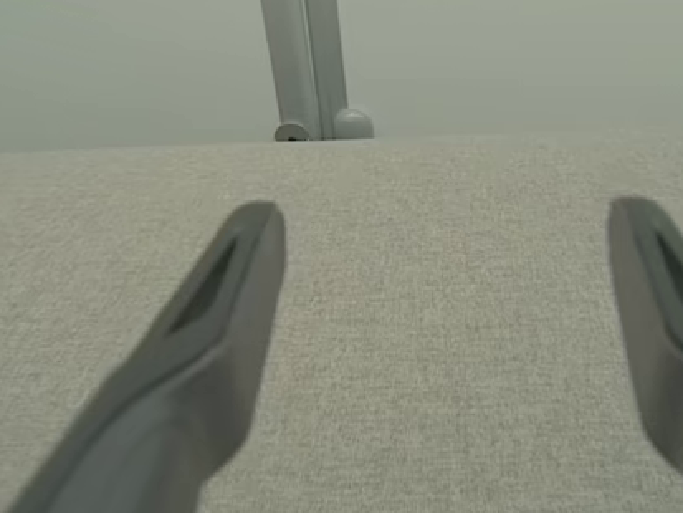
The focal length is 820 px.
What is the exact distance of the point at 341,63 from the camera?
79.2cm

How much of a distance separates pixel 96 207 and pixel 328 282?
15.7cm

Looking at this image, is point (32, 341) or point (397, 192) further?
point (397, 192)

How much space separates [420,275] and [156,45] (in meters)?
0.514

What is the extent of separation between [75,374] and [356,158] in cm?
20.9

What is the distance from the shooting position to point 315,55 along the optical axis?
2.591ft

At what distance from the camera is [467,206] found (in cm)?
42.2

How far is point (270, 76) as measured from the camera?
0.795 meters

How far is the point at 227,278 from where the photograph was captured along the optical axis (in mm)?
98

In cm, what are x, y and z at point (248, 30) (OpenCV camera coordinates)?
(-8.7, -21.4, 76.8)

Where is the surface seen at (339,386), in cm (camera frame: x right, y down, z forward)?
(0.0, 4.9, 32.2)

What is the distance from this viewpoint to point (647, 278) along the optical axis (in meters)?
0.093

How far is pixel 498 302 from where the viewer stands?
35.4 centimetres

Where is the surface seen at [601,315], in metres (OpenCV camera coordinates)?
(0.109, 0.025, 0.341)

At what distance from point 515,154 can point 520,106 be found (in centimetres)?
34.2

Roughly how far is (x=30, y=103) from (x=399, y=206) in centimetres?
55.2

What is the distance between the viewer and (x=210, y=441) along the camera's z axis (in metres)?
0.089

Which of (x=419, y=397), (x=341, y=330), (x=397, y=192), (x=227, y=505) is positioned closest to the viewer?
(x=227, y=505)

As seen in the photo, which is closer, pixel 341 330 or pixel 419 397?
pixel 419 397

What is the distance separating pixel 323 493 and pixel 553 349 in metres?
0.107

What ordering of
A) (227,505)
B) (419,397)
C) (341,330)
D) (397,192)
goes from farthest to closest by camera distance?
(397,192), (341,330), (419,397), (227,505)

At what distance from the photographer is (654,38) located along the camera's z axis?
735 mm
